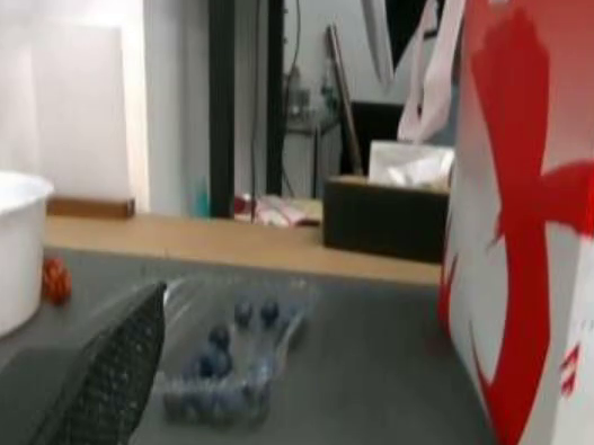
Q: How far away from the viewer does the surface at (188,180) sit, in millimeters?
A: The camera is 1156 millimeters from the surface at (188,180).
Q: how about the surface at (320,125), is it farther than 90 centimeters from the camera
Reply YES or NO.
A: YES
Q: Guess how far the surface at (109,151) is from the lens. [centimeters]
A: Looks like 92.2 centimeters.
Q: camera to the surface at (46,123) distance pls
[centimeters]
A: Estimated at 93.6 centimeters.
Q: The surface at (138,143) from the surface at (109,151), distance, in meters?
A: Looks like 0.057 meters.
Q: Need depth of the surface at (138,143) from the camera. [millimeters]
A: Approximately 967 millimeters.
